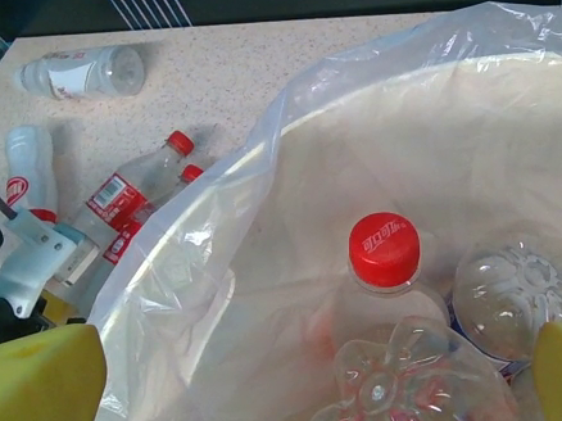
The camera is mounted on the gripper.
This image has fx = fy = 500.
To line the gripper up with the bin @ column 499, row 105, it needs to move 68 millimeters right.
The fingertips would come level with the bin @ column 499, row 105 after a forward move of 108 millimeters.
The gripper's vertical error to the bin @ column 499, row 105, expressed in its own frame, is 9 millimeters up.
